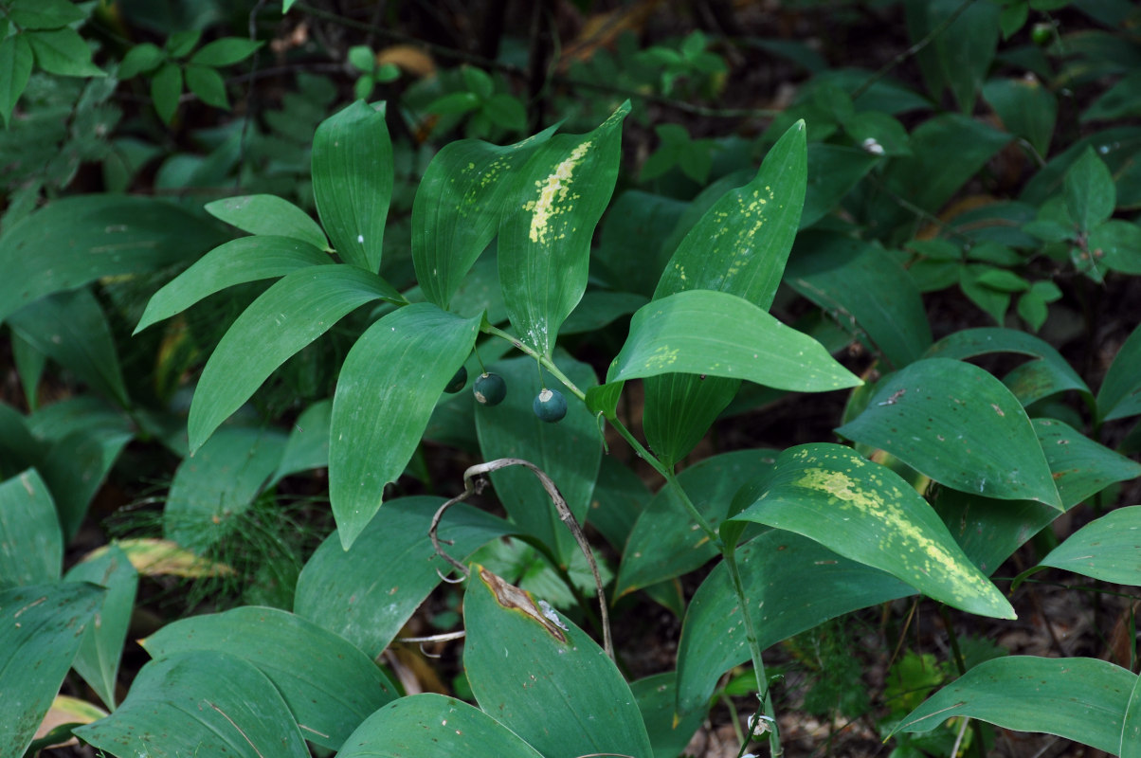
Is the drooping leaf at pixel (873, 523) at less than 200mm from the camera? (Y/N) N
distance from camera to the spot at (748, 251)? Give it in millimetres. 337
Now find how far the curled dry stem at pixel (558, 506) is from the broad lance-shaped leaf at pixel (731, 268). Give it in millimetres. 95
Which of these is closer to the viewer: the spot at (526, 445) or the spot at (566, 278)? spot at (566, 278)
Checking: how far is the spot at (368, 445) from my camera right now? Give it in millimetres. 293
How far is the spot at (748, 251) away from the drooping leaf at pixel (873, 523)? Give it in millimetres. 91
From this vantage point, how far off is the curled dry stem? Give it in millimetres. 359
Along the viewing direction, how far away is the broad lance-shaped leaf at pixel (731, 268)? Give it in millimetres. 337
